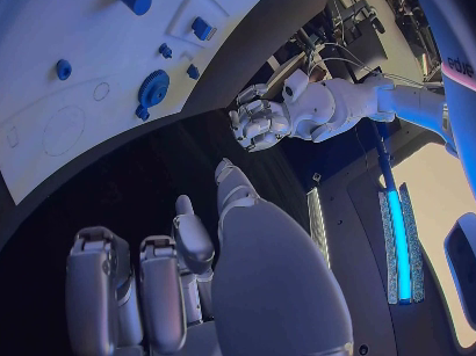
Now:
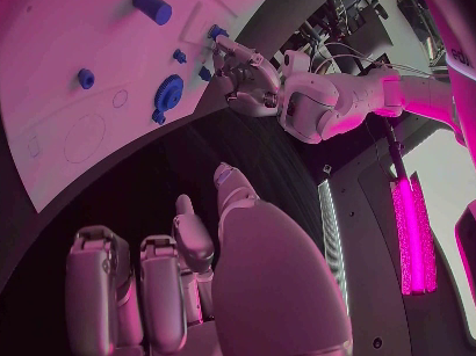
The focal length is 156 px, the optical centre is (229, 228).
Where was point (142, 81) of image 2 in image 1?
[124, 75]
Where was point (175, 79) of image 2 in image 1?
[161, 74]
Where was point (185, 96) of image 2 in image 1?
[171, 93]
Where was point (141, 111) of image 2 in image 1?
[123, 106]
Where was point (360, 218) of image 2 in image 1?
[348, 227]
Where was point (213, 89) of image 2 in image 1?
[203, 89]
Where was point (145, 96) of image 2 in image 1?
[128, 90]
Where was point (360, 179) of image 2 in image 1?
[349, 188]
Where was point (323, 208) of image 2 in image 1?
[311, 215]
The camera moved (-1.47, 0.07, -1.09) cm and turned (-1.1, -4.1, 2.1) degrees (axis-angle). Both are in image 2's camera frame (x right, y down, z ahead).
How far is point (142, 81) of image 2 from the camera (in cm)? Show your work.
Match in image 1: (124, 75)
Lens distortion: too large to triangulate
Depth ≈ 15.9 cm
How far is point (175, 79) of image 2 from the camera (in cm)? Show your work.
Match in image 1: (161, 74)
Lens distortion: too large to triangulate
Depth ≈ 20.3 cm
